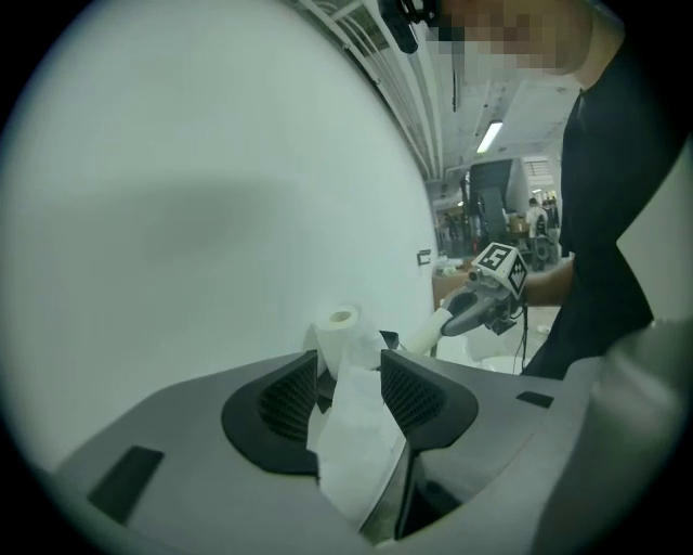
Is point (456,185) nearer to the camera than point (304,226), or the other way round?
Point (304,226).
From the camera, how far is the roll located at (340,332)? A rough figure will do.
24 cm.
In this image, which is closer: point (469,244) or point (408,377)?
Point (408,377).
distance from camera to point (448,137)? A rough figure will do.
165 cm.
